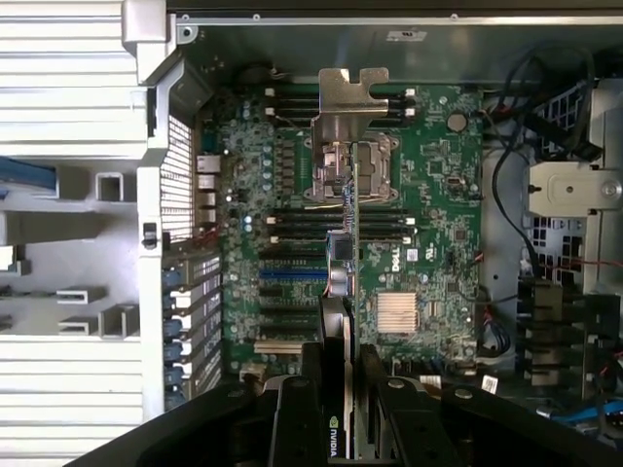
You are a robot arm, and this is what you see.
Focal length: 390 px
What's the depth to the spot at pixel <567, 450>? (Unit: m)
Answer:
0.08 meters
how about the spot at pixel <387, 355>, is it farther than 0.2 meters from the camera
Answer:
Yes
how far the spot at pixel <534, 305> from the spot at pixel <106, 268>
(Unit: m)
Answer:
0.45 meters
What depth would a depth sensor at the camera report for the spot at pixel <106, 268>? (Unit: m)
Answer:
0.44 meters
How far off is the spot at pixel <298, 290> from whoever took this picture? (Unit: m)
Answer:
0.42 meters
